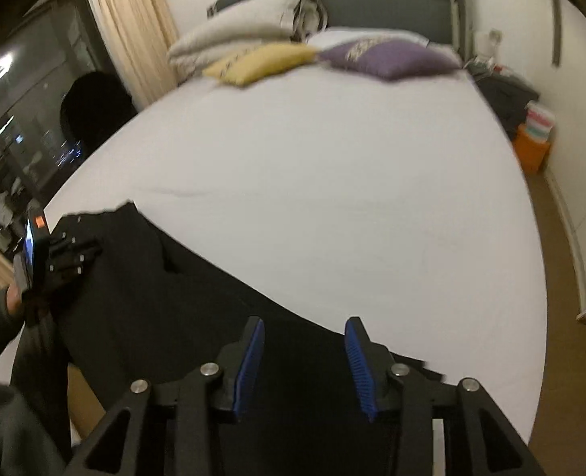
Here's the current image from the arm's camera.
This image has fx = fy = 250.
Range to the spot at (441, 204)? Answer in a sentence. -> From the lens, the spot at (441, 204) is about 31.2 centimetres away.
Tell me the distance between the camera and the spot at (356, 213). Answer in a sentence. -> From the viewpoint of this photo, the spot at (356, 213) is 32.8 centimetres away.
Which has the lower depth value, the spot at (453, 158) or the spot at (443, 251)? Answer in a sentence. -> The spot at (453, 158) and the spot at (443, 251) differ in depth, and the closer of them is the spot at (443, 251).
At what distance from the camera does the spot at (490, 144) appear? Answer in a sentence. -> The camera is separated from the spot at (490, 144) by 39.7 centimetres.
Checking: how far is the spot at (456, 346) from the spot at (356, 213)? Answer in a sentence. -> In the real scene, the spot at (456, 346) and the spot at (356, 213) are separated by 21.2 centimetres, point to point.
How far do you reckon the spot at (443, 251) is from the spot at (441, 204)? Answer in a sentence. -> The distance of the spot at (443, 251) from the spot at (441, 204) is about 8.9 centimetres.
